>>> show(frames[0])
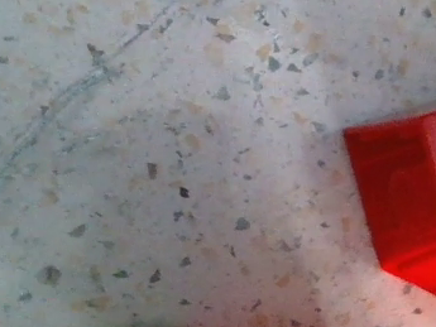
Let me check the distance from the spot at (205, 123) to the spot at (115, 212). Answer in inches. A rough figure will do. 1 inch
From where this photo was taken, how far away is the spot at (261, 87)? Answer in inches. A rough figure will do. 4 inches
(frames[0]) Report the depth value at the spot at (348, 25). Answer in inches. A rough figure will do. 4 inches
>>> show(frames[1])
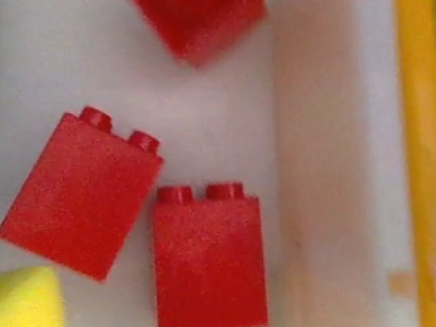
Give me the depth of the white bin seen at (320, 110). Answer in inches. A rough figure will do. 6 inches
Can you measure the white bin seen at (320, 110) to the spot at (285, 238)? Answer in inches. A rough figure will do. 2 inches
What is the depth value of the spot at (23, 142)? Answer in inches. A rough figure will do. 7 inches
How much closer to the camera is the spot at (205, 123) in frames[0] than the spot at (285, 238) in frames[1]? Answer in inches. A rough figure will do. 4 inches
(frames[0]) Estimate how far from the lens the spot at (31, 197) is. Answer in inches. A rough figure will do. 4 inches
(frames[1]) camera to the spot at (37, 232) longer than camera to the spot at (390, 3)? yep
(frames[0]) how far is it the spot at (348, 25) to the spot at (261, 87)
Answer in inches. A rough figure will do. 1 inch
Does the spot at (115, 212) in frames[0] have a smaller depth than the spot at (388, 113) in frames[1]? yep
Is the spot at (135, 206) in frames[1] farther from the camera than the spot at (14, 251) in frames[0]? yep
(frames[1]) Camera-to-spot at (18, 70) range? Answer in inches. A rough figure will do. 7 inches
